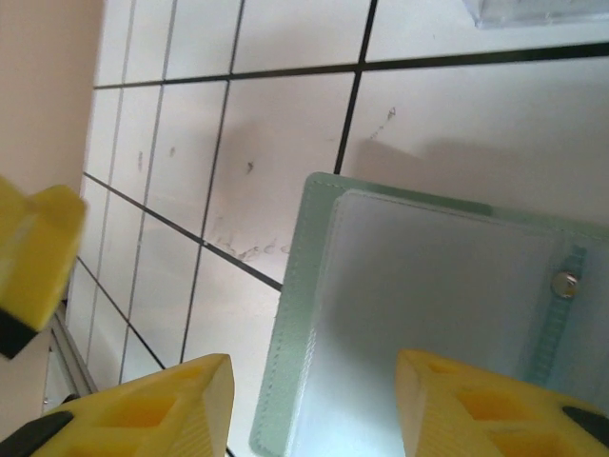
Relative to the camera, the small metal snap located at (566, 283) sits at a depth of 9 centimeters.
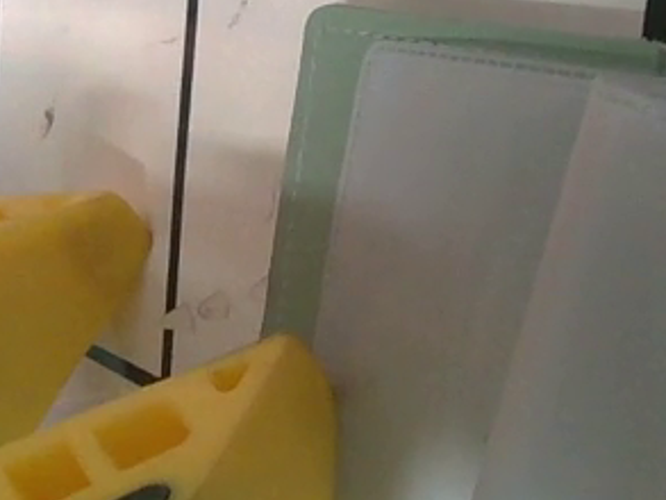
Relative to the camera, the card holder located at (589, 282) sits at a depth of 9 centimeters.
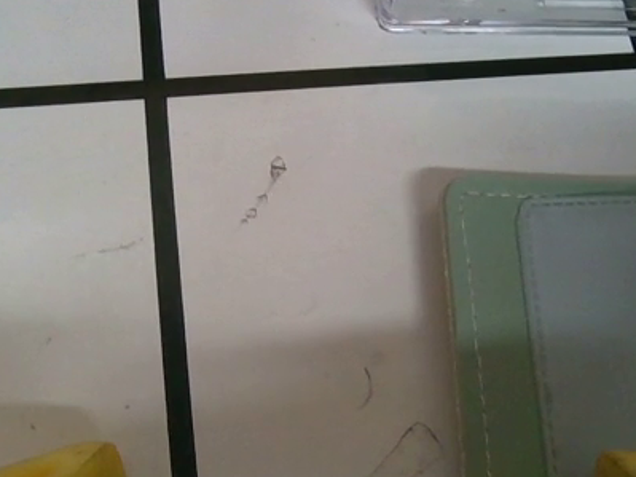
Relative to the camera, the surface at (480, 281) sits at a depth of 11 centimeters.
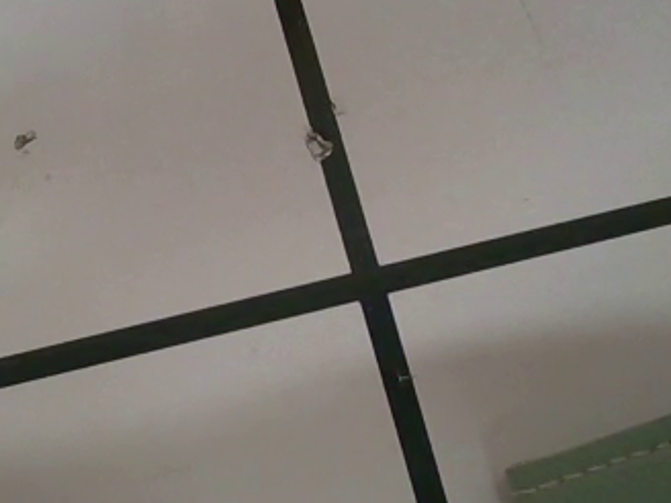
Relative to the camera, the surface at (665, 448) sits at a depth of 11 centimeters.
